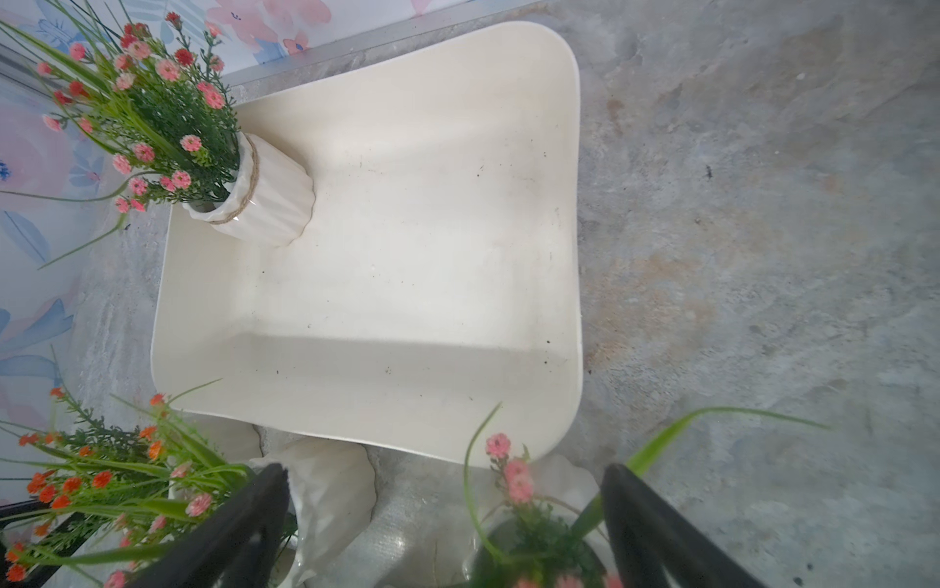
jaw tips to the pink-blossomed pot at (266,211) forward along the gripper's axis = 9.2 inches
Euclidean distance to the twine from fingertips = 11.4 inches
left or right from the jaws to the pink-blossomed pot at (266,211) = left
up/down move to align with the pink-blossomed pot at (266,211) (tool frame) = 0.7 inches up
